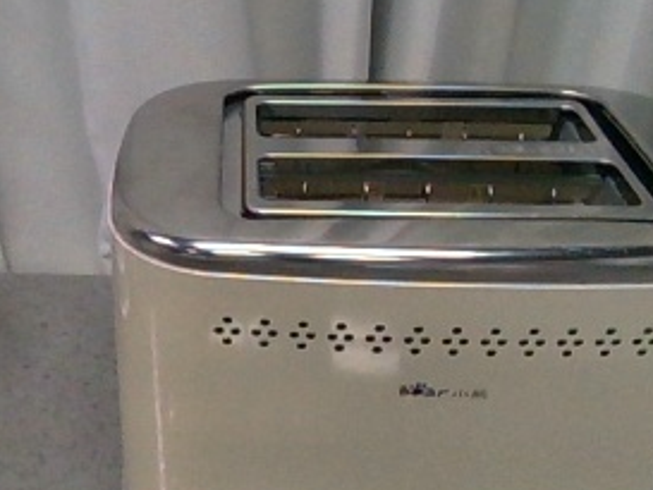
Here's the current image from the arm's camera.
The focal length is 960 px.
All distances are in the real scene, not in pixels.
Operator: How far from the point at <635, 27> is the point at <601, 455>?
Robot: 11.2 inches
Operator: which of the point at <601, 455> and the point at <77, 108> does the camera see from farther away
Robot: the point at <77, 108>
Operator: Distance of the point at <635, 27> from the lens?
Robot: 22.5 inches
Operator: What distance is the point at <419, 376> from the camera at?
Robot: 13.9 inches
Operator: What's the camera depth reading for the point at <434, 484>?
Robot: 15.1 inches
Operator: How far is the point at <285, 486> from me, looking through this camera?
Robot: 15.0 inches
